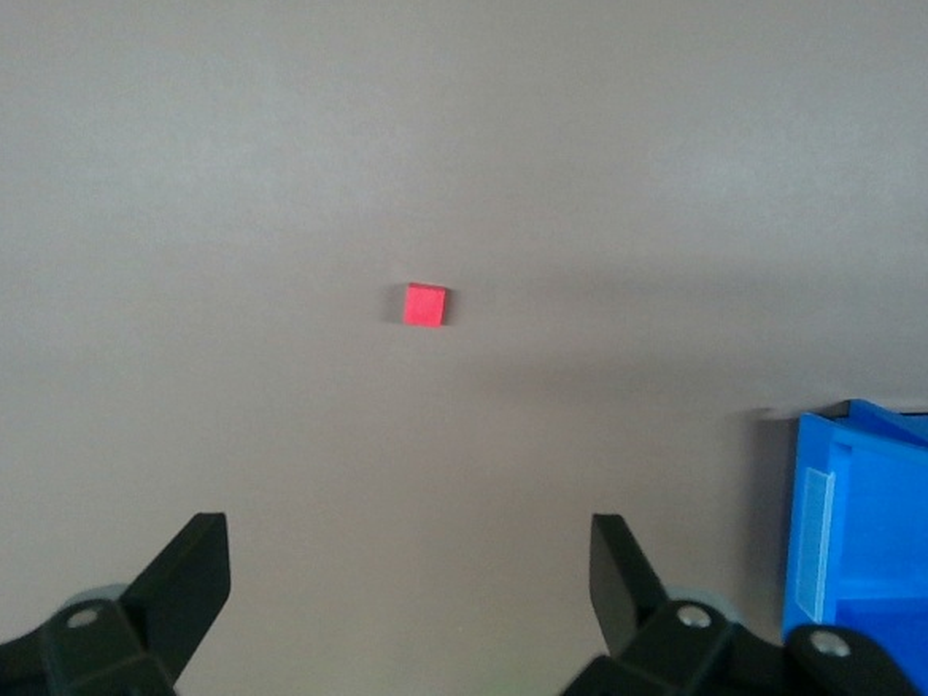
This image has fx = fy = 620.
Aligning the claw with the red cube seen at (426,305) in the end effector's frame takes 12 millimeters left and 41 millimeters up.
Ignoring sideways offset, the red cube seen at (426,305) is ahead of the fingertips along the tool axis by 406 millimeters.
